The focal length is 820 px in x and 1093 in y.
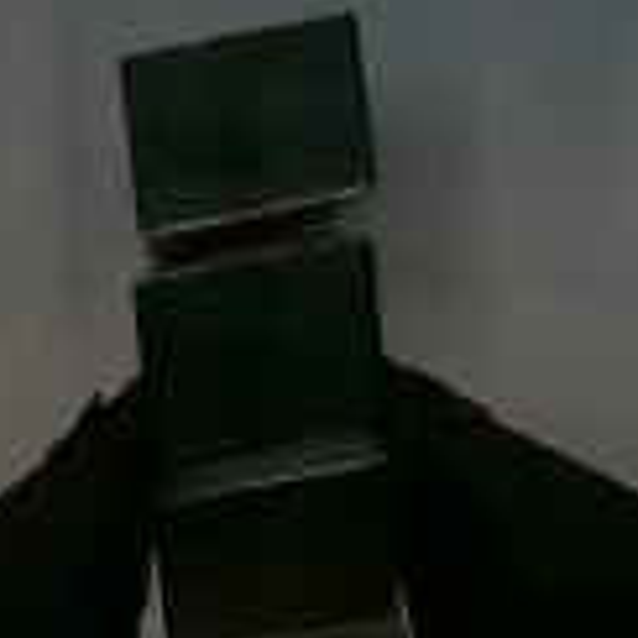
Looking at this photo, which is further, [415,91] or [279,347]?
[415,91]

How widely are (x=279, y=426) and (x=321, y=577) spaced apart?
0.02 meters

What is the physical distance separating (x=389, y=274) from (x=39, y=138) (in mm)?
86

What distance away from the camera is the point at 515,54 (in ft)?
0.61

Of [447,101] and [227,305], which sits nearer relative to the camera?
[227,305]

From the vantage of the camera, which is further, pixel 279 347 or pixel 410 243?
pixel 410 243

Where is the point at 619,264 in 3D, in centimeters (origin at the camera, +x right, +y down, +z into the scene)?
(6.6, -0.9, 19.1)

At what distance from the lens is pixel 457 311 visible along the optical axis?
0.631 feet

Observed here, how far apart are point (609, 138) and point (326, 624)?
0.12 m

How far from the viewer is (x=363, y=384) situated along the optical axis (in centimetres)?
10.7

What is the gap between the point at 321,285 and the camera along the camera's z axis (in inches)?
4.16

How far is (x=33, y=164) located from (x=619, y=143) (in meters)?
0.13

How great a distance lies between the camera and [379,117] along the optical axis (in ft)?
0.61

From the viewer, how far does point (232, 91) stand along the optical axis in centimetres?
10.6

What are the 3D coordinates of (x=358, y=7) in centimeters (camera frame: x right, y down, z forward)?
(0.8, -5.2, 18.5)

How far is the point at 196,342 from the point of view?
0.343ft

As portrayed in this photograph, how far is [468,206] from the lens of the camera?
0.19 meters

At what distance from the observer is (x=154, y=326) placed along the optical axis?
0.10 m

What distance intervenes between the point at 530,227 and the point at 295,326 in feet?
0.33

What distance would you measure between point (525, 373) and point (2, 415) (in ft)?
0.41

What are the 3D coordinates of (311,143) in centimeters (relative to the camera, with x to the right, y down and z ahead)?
(-0.1, -1.7, 10.7)
